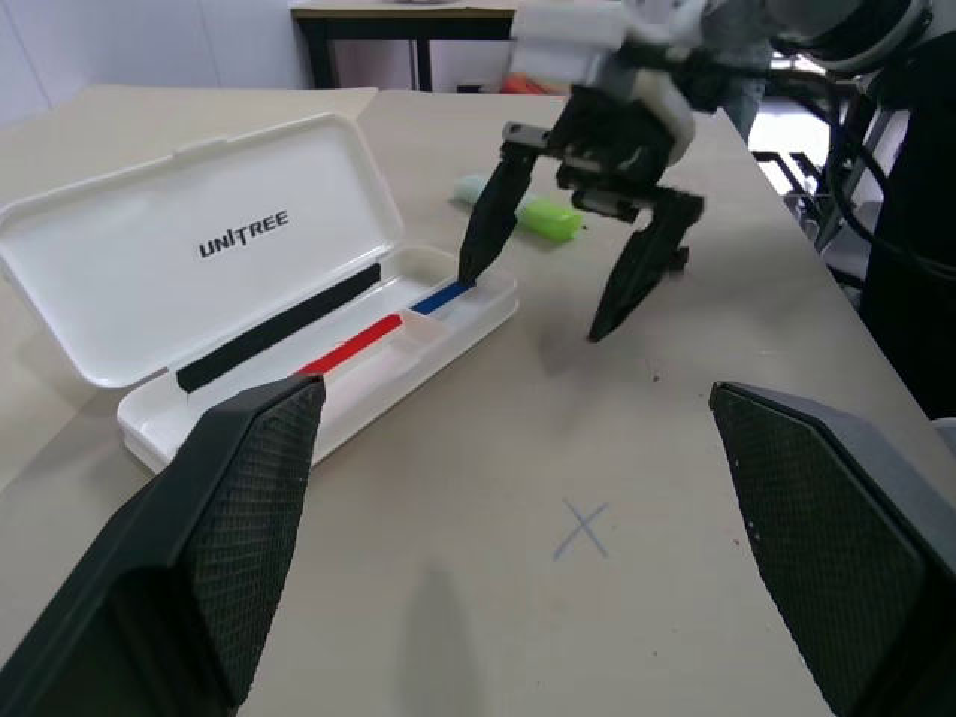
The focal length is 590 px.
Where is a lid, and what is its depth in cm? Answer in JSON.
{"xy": [151, 262], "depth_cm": 25.3}
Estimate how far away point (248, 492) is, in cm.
7.0
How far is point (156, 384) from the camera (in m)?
0.247
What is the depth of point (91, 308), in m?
0.239
